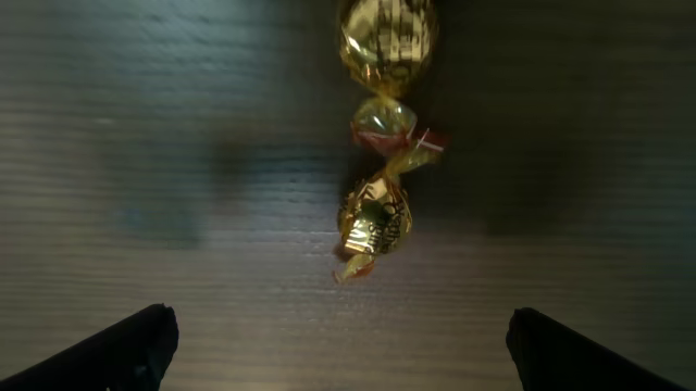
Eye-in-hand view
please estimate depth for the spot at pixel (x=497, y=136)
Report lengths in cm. The depth is 10.5cm.
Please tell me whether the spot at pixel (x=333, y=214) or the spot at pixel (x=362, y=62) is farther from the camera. The spot at pixel (x=333, y=214).
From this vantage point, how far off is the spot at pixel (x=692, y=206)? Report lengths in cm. Roughly 12.2cm from the viewpoint.
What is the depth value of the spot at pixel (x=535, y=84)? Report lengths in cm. It's about 9.8cm away.
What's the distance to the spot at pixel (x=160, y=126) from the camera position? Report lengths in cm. Approximately 9.8cm.
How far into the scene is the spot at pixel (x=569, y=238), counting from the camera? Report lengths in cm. Roughly 12.6cm from the viewpoint.
